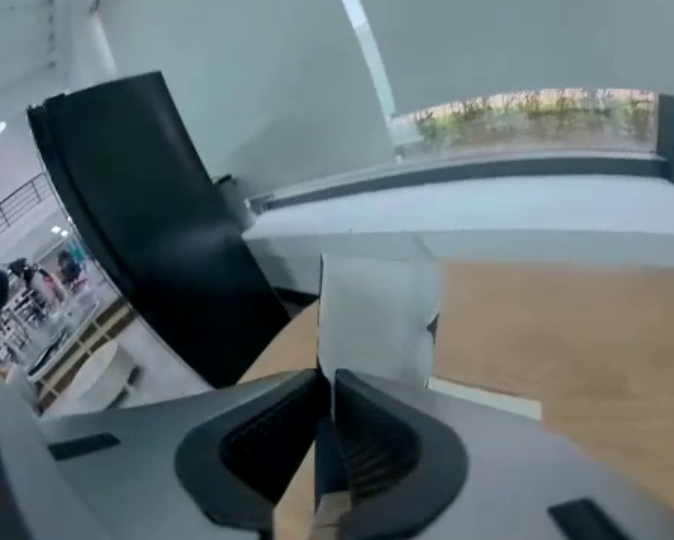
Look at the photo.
(1) Of the spot at x=351, y=118 and the spot at x=385, y=318, which one is farther from the camera?
Solution: Probably the spot at x=351, y=118.
(2) Of the spot at x=455, y=74 and the spot at x=510, y=328, which one is farther from the camera?
Solution: Probably the spot at x=455, y=74.
(3) Of the spot at x=127, y=226 and the spot at x=537, y=277, which one is farther from the camera?
Solution: Probably the spot at x=127, y=226.
(4) What's the depth to the spot at x=202, y=217?
Solution: 0.598 m or so.
